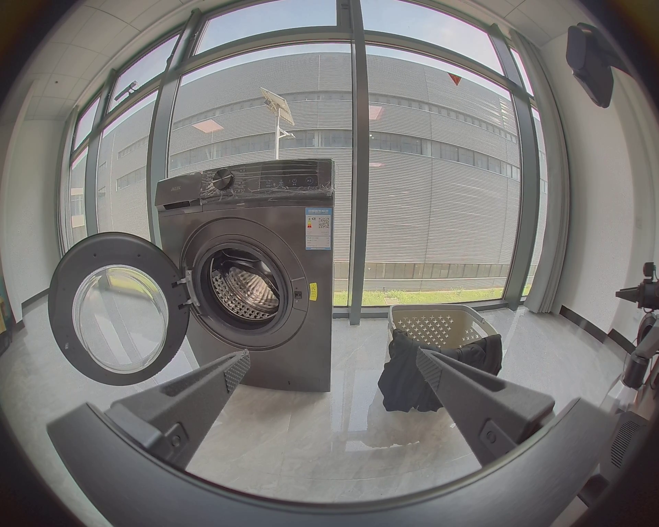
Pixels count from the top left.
Please tell me the depth of point (436, 244) as seen from the camera.

approximately 1126 millimeters

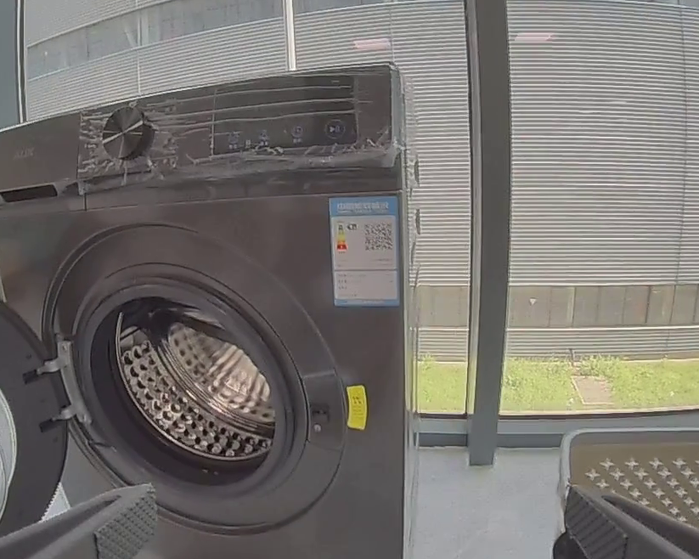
Please tell me the depth of point (505, 33) as seen from the camera.

approximately 793 millimeters

